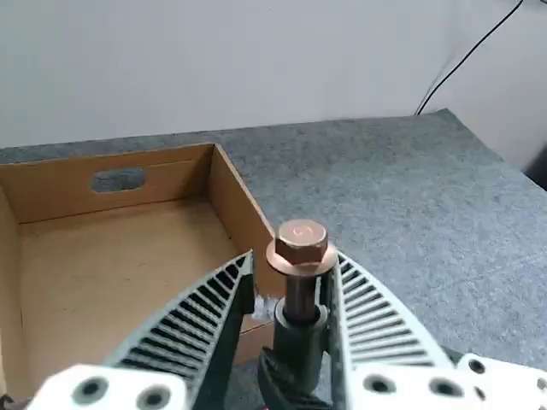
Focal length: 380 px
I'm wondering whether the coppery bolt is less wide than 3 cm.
Yes
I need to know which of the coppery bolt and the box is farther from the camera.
box
